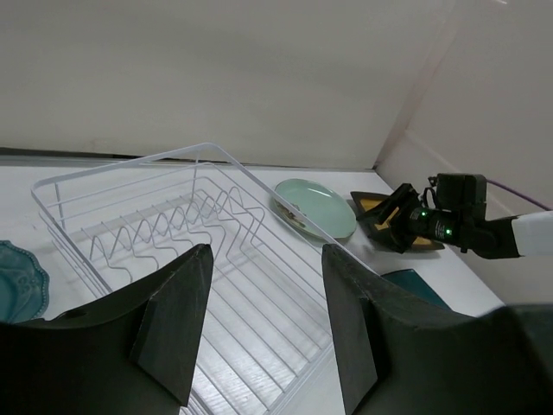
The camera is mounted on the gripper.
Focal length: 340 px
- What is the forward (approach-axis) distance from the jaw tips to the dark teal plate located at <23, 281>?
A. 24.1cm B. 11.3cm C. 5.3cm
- B.
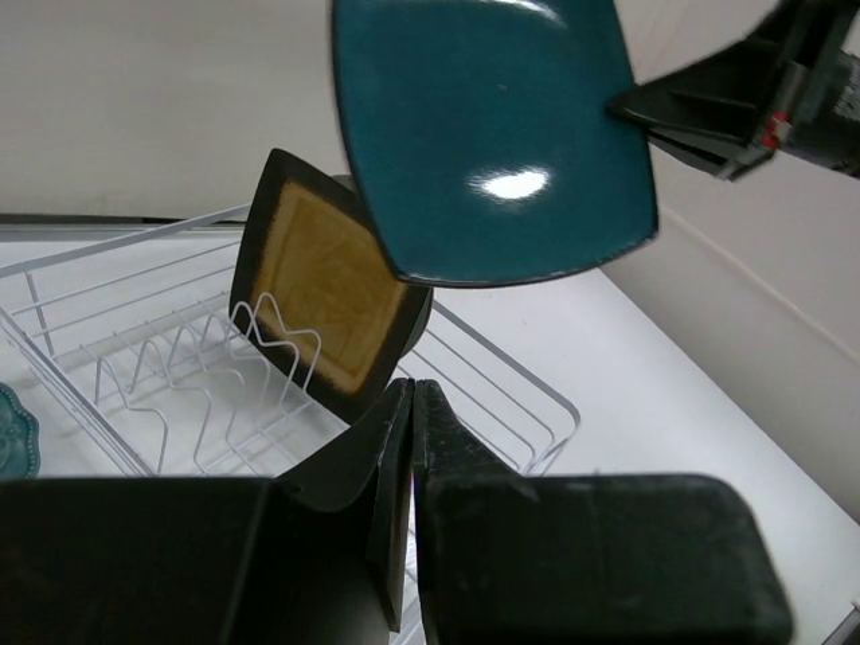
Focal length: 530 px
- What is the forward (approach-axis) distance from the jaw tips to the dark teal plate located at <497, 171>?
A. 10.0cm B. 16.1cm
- B.
